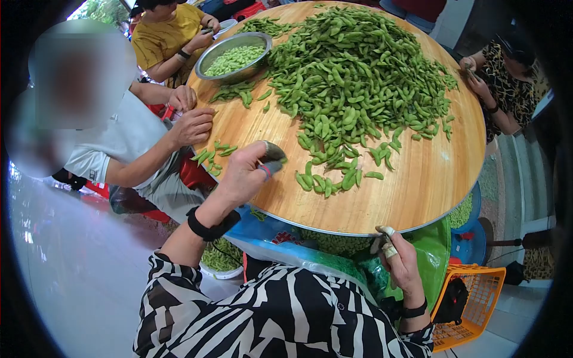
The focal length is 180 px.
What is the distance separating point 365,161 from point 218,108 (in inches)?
16.32

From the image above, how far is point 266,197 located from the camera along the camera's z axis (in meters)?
0.382

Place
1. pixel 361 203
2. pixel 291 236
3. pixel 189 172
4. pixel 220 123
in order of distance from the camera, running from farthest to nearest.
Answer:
pixel 189 172 → pixel 291 236 → pixel 220 123 → pixel 361 203

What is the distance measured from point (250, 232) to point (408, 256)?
1.299 ft

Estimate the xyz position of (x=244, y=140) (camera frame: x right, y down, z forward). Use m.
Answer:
(-0.105, -0.112, 0.422)

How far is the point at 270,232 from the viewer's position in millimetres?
496

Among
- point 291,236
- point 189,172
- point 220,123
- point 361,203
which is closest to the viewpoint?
point 361,203

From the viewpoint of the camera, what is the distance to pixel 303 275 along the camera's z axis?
0.849 feet

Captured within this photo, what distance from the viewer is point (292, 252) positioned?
14.55 inches

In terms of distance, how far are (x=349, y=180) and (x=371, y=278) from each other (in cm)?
30.0

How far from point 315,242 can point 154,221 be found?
55.81 inches

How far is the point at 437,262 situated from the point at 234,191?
0.544 metres

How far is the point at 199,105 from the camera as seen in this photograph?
47.8 centimetres

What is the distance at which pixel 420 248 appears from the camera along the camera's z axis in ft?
1.335

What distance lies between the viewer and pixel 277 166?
306 mm

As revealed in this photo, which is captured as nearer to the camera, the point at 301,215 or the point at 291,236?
the point at 301,215

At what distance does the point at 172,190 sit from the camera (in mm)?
646

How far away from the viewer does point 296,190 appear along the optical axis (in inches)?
14.87

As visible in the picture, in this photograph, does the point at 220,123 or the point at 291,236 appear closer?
the point at 220,123

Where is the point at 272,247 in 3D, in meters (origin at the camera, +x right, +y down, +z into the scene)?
(-0.035, 0.132, 0.384)

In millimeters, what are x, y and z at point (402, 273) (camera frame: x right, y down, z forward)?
(195, 148, 243)

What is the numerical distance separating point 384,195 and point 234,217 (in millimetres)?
312
